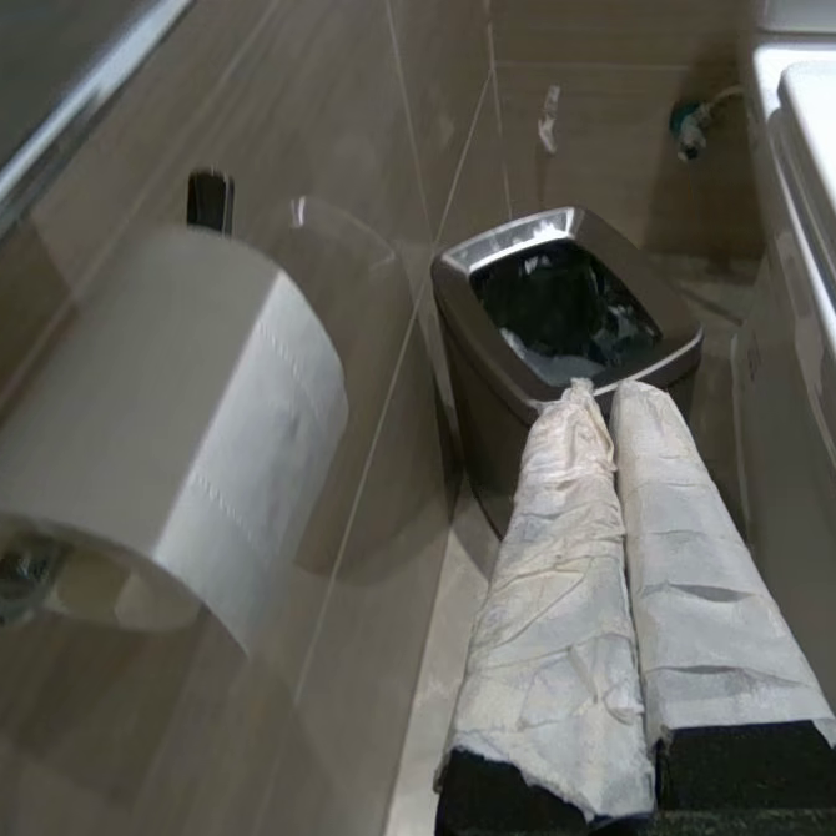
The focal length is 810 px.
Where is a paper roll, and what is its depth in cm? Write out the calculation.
Position in the image: (159, 453)
Opposite edges: (79, 616), (269, 261)
Span in the image = sqrt((269 - 79)^2 + (616 - 261)^2) = 403 px
Physical span: about 10.9 cm
Depth = focal length * physical span / span in the image = 810 * 10.9 / 403 = 21.9 cm
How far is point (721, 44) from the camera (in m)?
0.907
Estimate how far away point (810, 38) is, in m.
0.637
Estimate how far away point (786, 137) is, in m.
0.561
